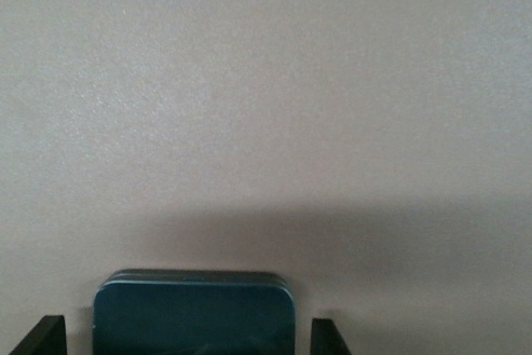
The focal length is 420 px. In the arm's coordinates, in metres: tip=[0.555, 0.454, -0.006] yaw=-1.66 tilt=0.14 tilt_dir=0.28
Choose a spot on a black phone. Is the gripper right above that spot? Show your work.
Black phone: pixel (192, 310)
Where the gripper would land: (192, 328)
Error right in the image ≈ 0.002 m
Error up in the image ≈ 0.012 m
Image right, in the arm's axes = (cos(yaw), sin(yaw)) = (cos(-1.66), sin(-1.66)) = (-0.089, -0.996)
Image up, in the arm's axes = (-sin(yaw), cos(yaw)) = (0.996, -0.089)
Move = error right × image right + error up × image up = 0.002 × (-0.089, -0.996) + 0.012 × (0.996, -0.089) = (0.012, -0.003) m
New position = tip + move = (0.555, 0.454) + (0.012, -0.003) = (0.567, 0.451) m
Length of the move = √(0.012² + (-0.003)²) = 0.012 m
Lined up (within 0.02 m)? 0.012 < 0.02, so yes
